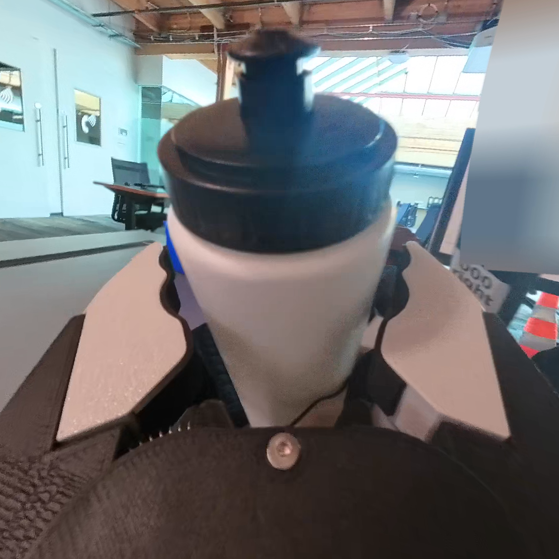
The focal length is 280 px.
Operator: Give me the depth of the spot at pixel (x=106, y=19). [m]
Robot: 4.14 meters or so.
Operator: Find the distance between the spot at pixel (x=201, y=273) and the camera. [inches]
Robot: It's about 3 inches away.
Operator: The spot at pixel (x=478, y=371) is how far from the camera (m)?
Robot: Approximately 0.07 meters.
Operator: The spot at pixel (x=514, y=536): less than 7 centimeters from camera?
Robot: yep
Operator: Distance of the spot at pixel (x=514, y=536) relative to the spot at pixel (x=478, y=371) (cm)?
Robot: 3 centimeters or so.
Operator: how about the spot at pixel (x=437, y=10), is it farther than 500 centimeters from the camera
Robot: nope
